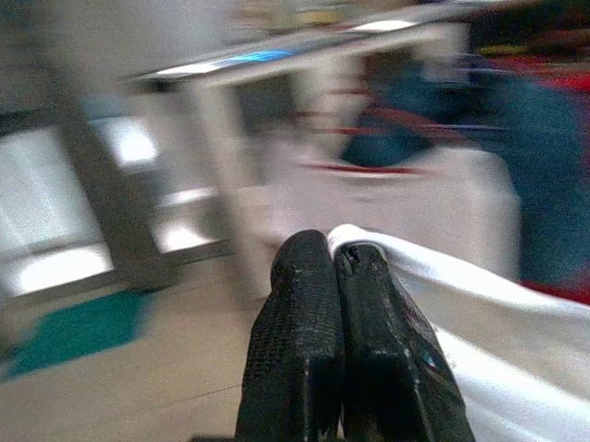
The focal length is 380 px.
the surface at (328, 291) camera range (centimetres) ... 6.9
more distant: the surface at (333, 325) or the surface at (376, 193) ... surface at (376, 193)
